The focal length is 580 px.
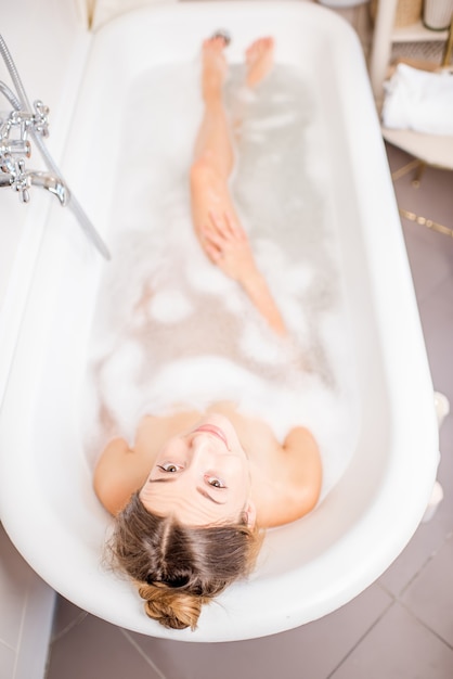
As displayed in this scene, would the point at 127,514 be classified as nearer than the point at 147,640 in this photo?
Yes

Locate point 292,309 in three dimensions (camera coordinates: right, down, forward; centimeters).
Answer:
(17, -8, 153)

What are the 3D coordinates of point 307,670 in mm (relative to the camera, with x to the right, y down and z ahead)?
(177, 727, 1265)

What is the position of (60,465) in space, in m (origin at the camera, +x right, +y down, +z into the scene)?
(-0.34, 0.26, 1.18)

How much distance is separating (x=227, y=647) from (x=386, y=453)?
62cm

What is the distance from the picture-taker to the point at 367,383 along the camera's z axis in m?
1.25

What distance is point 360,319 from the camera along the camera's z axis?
1.31 meters

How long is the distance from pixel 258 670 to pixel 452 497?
628 millimetres

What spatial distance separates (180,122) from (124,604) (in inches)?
61.2

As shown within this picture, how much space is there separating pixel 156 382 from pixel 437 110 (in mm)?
1207

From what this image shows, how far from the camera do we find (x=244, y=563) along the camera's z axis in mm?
952

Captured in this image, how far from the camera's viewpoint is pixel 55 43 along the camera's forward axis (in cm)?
164

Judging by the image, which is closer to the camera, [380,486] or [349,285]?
[380,486]

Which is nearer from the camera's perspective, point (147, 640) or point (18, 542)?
point (18, 542)

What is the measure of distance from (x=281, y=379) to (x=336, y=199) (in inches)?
21.9

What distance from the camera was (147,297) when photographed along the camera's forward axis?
1.56 meters

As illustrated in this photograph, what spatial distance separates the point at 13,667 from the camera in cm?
114

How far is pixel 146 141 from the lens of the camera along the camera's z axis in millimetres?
1896

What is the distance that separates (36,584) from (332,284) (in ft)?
3.34

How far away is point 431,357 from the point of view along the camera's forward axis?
5.49ft

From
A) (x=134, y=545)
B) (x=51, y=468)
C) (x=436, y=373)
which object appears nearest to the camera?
(x=134, y=545)

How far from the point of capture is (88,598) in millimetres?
913

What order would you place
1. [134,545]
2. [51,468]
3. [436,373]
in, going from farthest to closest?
[436,373], [51,468], [134,545]
